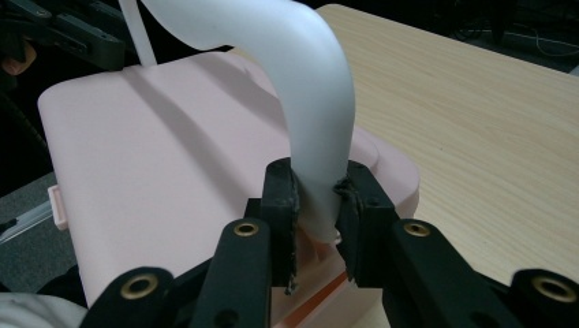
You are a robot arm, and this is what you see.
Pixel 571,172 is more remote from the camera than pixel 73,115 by 0.12m.
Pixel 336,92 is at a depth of 0.08m.
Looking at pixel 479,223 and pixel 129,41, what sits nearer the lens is pixel 129,41.
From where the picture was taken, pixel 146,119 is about 0.19m away.
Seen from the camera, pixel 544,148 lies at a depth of 0.33m.
